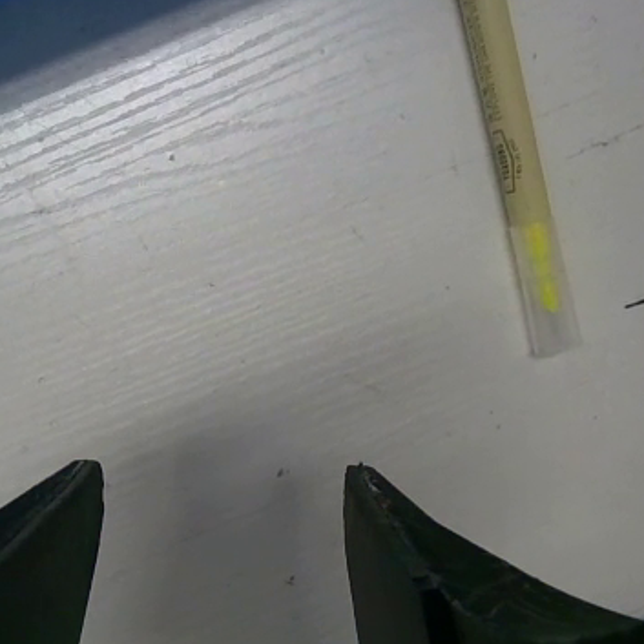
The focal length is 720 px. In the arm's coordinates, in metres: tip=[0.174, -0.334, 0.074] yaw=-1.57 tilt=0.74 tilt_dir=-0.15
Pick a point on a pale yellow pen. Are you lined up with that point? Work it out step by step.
Pale yellow pen: pixel (548, 309)
Going straight down, the gripper lands at: (200, 424)
Offset right in the image ≈ 0.101 m
Offset up in the image ≈ 0.033 m
Image right, in the arm's axes = (cos(yaw), sin(yaw)) = (cos(-1.57), sin(-1.57)) = (0.001, -1.000)
Image up, in the arm's axes = (-sin(yaw), cos(yaw)) = (1.000, 0.001)
Move = offset right × image right + offset up × image up = 0.101 × (0.001, -1.000) + 0.033 × (1.000, 0.001) = (0.033, -0.101) m
Goal = tip + move = (0.174, -0.334) + (0.033, -0.101) = (0.207, -0.435) m
Distance to move = √(0.033² + (-0.101)²) = 0.106 m
Lined up (within 0.02 m)? 0.106 ≥ 0.02, so no
